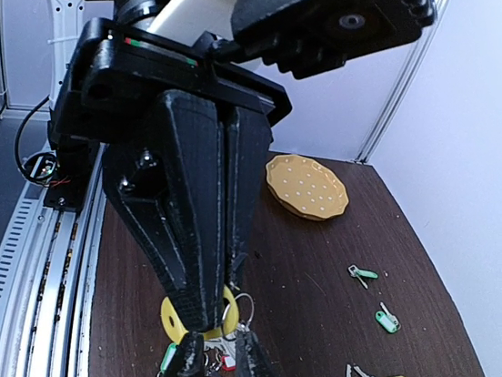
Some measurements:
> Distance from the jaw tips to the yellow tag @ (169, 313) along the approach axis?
20 mm
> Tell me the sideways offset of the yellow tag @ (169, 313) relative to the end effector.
20 mm to the left
